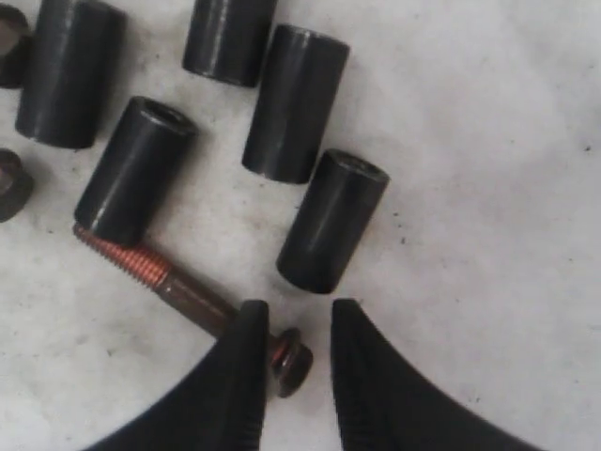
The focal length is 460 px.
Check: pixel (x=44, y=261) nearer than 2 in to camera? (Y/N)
N
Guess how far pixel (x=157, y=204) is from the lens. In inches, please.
4.6
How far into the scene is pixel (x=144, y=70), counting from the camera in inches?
4.6
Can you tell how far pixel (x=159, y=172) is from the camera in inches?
4.4
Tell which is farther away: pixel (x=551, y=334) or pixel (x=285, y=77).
pixel (x=551, y=334)
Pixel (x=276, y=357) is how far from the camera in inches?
4.9
